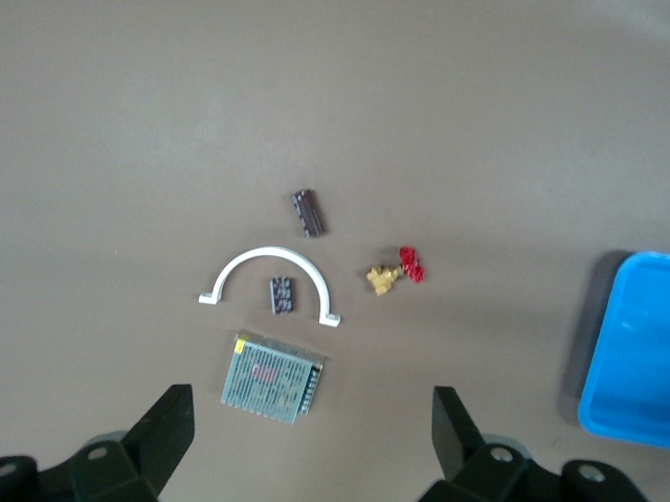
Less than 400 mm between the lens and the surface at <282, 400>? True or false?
false
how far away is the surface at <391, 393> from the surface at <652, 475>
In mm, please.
407
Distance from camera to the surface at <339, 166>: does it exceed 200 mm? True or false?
true
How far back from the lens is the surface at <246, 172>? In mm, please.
558
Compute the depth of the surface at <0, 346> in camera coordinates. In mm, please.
613
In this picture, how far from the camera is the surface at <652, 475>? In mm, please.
600
